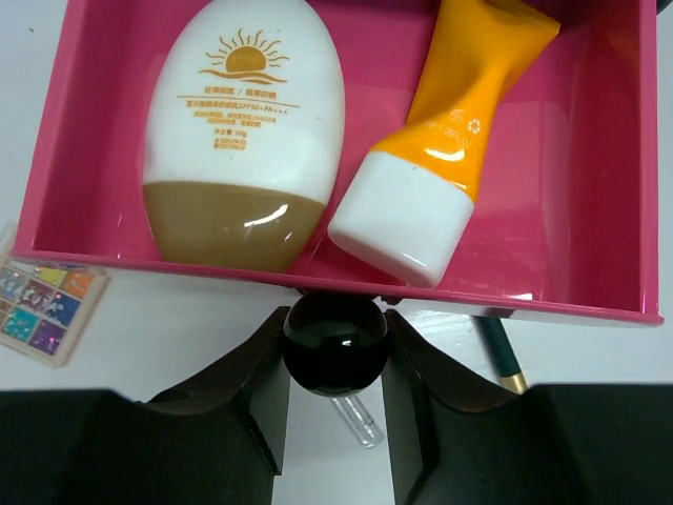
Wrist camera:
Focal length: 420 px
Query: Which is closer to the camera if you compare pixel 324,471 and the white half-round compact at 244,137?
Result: The white half-round compact at 244,137.
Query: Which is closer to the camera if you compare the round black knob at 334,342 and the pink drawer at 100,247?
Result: The round black knob.
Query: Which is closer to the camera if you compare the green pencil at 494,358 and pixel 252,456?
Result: Pixel 252,456.
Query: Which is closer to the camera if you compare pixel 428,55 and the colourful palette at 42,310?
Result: Pixel 428,55.
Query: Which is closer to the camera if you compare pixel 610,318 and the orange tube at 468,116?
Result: Pixel 610,318.
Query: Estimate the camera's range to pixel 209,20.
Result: ~0.120m.
